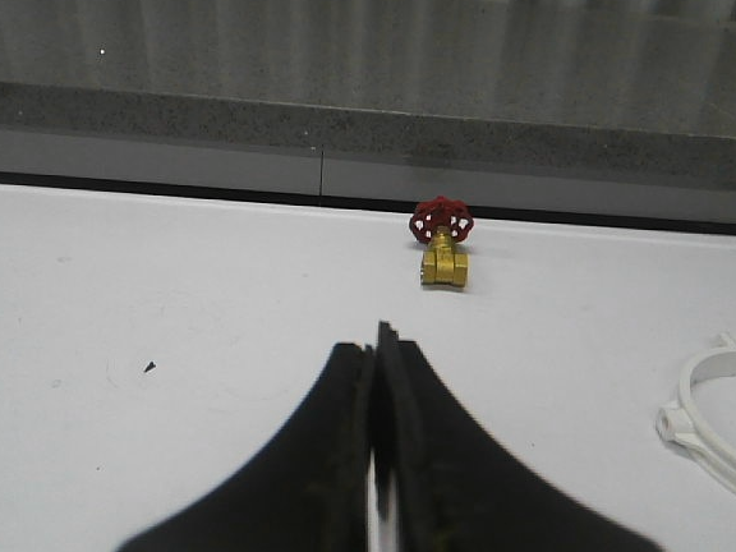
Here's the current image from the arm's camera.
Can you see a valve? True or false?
true
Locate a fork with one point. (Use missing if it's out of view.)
missing
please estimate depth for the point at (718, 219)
That's 0.576 meters.
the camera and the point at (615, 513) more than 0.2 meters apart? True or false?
true
